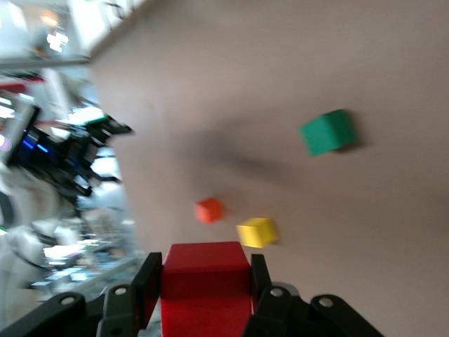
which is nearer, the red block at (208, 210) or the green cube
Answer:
the green cube
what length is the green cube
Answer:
2.7 inches, roughly.
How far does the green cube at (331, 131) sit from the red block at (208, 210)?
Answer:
Looks like 16.9 inches.
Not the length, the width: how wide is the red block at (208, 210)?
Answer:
Maybe 2.9 inches.
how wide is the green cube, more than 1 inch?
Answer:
Yes.
